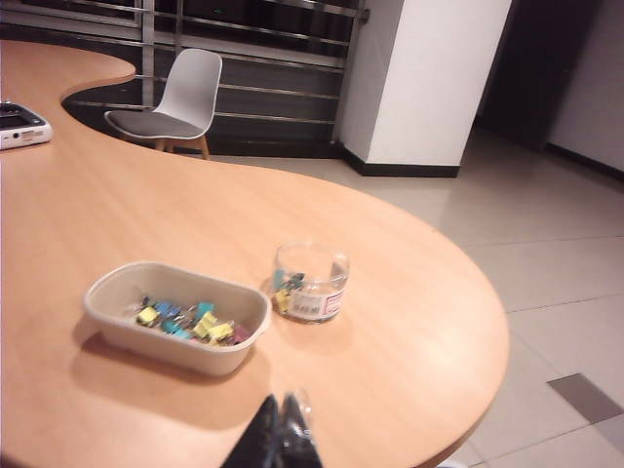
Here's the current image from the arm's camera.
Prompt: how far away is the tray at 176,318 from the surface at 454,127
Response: 3.4 m.

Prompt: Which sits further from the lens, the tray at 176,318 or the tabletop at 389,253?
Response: The tabletop.

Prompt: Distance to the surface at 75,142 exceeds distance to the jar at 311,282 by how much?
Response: 0.4 m.

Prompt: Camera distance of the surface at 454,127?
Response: 3.5 m.

